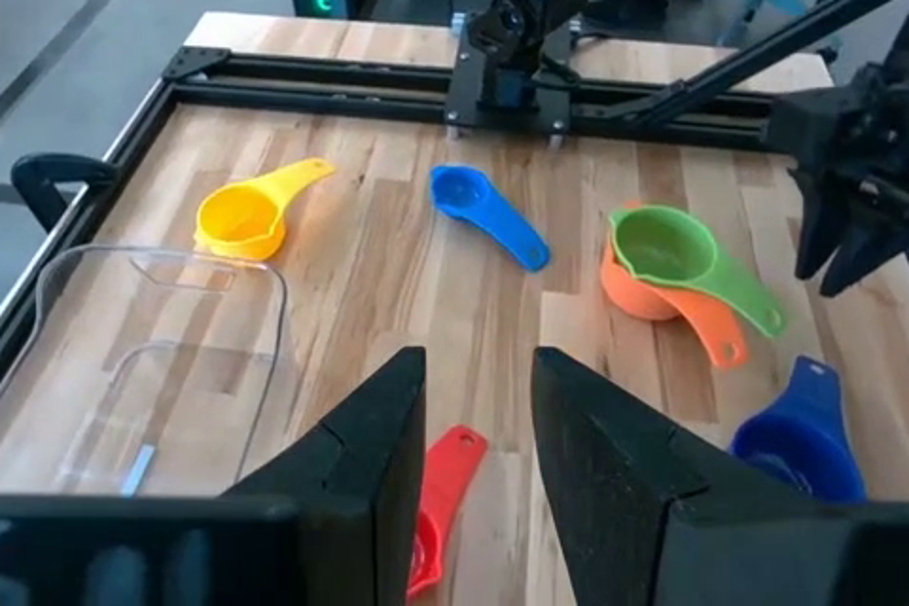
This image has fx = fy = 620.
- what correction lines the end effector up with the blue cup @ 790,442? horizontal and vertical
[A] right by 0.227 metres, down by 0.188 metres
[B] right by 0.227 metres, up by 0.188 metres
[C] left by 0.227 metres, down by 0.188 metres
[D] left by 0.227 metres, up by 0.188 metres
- A
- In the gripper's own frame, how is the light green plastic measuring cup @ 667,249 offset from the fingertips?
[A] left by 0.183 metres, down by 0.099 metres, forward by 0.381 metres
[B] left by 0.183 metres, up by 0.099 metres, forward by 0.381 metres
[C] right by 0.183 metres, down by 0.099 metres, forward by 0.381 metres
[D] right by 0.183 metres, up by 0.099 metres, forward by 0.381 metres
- C
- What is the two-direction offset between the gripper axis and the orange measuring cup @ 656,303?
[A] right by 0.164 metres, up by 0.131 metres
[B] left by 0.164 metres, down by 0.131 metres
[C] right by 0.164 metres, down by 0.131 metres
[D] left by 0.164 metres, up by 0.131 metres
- C
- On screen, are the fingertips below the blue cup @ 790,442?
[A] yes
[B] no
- B
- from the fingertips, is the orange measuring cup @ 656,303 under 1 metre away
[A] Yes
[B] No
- A
